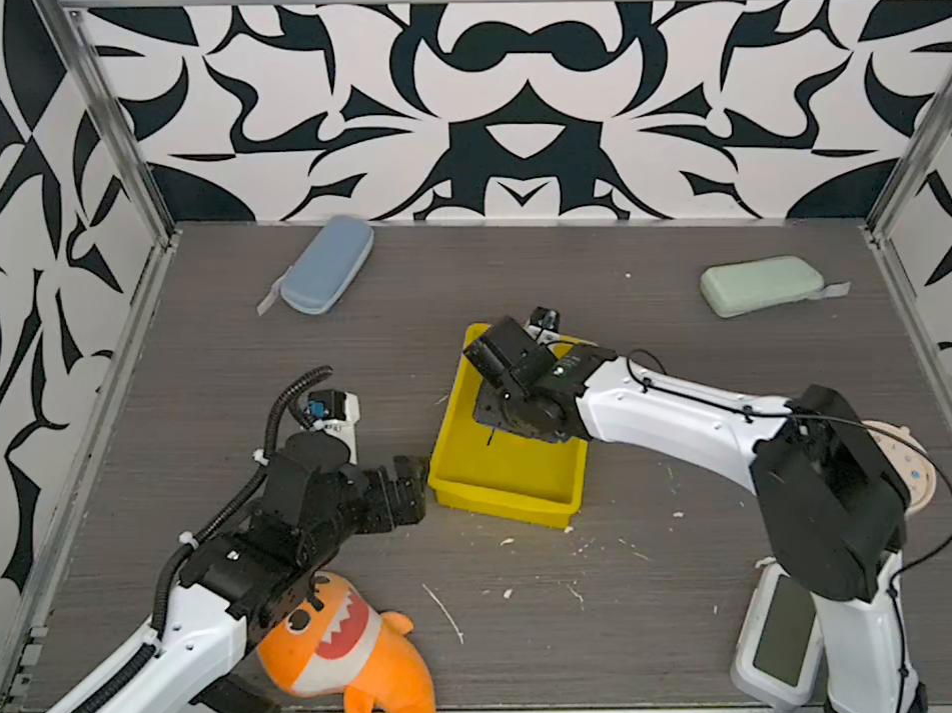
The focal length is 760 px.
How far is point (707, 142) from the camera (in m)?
1.170
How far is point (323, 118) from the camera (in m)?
1.131
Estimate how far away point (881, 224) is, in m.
1.254
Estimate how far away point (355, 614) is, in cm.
78.1
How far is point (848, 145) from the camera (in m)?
1.170
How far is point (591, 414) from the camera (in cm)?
65.8
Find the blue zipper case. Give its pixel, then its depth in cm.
(318, 276), 113.9 cm
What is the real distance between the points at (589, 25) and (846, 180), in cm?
50.9
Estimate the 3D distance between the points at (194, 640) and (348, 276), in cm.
66.8
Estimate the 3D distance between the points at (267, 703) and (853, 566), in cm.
50.7
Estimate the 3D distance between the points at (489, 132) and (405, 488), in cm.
60.7
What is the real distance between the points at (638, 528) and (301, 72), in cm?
75.8
